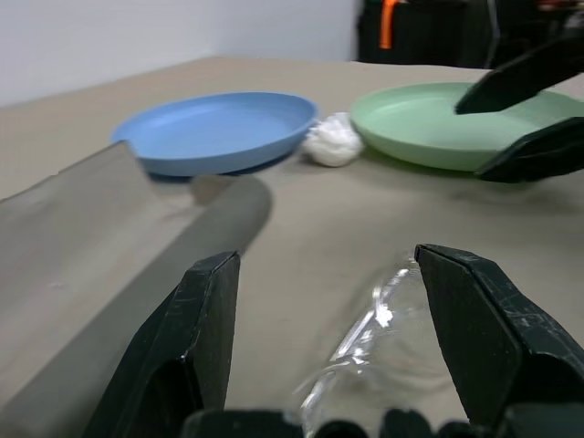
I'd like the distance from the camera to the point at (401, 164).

The point at (401, 164) has a depth from the camera of 27.5 centimeters.

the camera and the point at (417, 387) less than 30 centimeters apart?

Yes

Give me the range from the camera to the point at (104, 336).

The camera sees the point at (104, 336) at a depth of 12.1 centimeters.

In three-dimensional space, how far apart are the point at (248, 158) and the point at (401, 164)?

A straight line from the point at (248, 158) to the point at (401, 164) would be 11.6 centimeters long.

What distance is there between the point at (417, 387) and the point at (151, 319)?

Measured in 3D, the distance from the point at (417, 387) to the point at (151, 319) is 10.0 centimeters.

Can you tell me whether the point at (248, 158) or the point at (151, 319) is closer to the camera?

Looking at the point at (248, 158) and the point at (151, 319), what sits nearer the lens is the point at (151, 319).

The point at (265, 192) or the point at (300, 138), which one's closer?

When the point at (300, 138) and the point at (265, 192) are compared by distance to the camera, the closer is the point at (265, 192).

